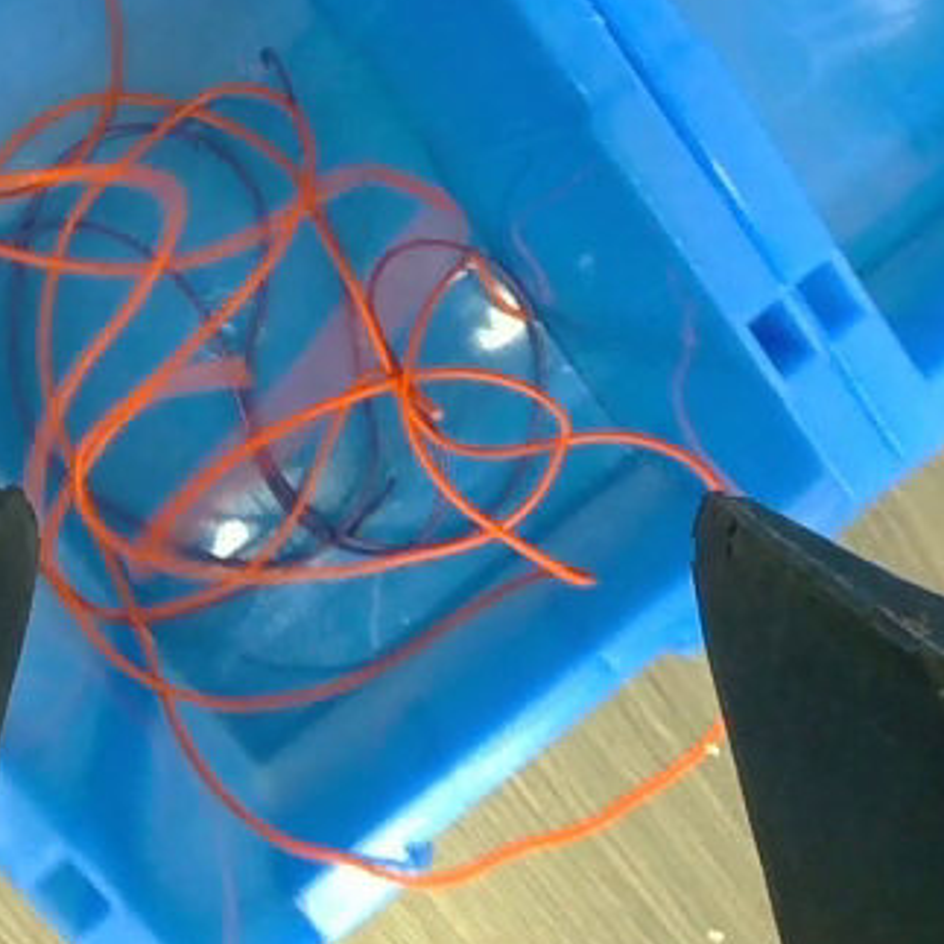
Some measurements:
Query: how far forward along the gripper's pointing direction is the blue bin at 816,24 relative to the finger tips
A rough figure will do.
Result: 0.17 meters in the pointing direction.
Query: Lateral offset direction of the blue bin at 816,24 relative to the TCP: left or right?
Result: For the blue bin at 816,24, it's right.
